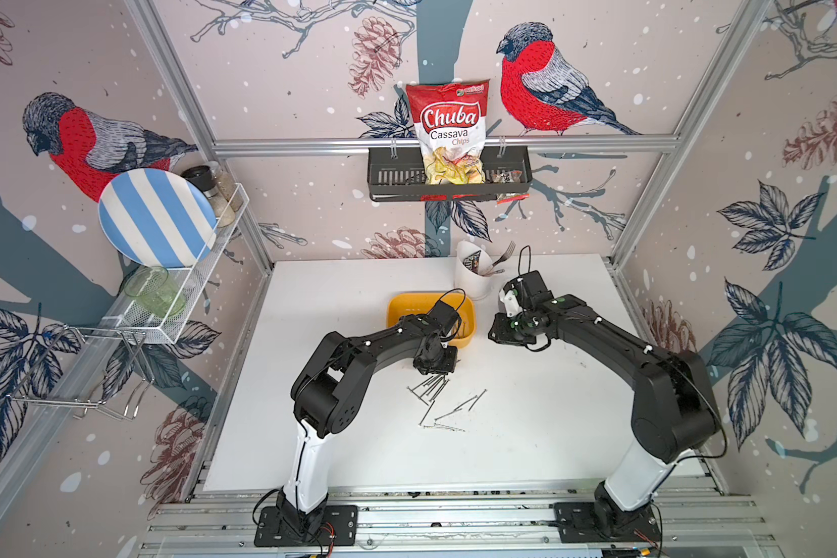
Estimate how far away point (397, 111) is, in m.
0.926
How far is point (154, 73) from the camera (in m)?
0.777
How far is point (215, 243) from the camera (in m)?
0.819
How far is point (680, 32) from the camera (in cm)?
78.4
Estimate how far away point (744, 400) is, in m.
0.793
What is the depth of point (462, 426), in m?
0.895
